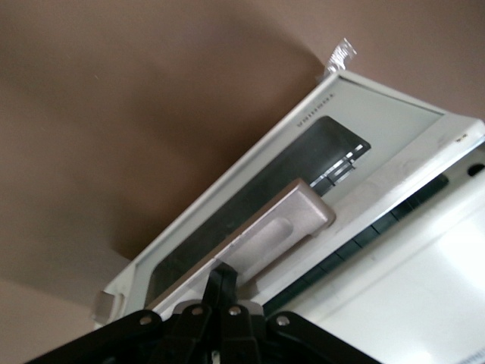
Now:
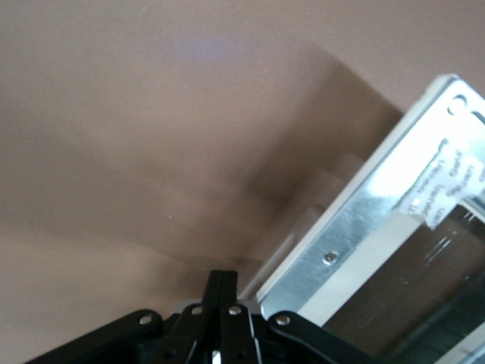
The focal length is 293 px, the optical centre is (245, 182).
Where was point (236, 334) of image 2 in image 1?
on the gripper
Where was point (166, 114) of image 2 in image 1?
out of view
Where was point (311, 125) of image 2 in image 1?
out of view
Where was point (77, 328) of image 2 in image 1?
out of view
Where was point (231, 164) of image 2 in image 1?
out of view
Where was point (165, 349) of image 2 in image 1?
on the gripper
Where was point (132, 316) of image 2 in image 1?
on the gripper
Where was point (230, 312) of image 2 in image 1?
on the gripper
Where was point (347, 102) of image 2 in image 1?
out of view
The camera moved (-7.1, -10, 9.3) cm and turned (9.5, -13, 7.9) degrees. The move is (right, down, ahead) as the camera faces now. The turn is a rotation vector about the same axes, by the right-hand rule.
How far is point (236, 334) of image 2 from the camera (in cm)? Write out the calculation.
Same point in image 1: it moves with the camera, so can't triangulate
Estimated depth ≈ 8.8 cm
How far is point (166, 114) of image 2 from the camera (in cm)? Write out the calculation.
Same point in image 1: out of view, so can't triangulate
Estimated depth ≈ 15.2 cm
